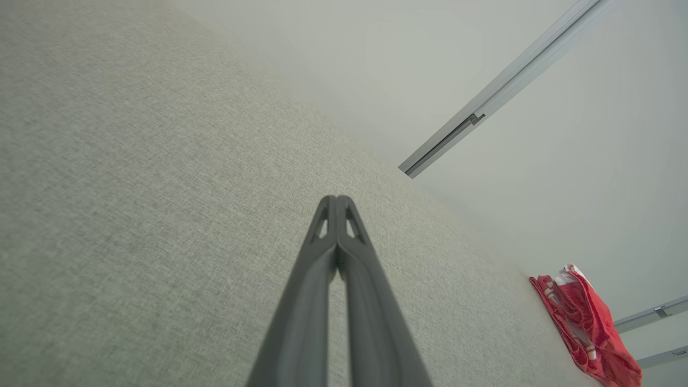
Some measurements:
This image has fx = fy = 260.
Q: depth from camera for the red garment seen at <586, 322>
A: Its depth is about 0.404 meters.
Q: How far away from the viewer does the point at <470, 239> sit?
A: I'd say 0.435 meters.
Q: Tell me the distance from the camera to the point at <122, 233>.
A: About 0.142 meters from the camera.
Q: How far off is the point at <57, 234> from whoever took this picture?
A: It's 0.124 meters away.
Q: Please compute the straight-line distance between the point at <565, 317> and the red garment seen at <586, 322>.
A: The distance is about 0.038 meters.
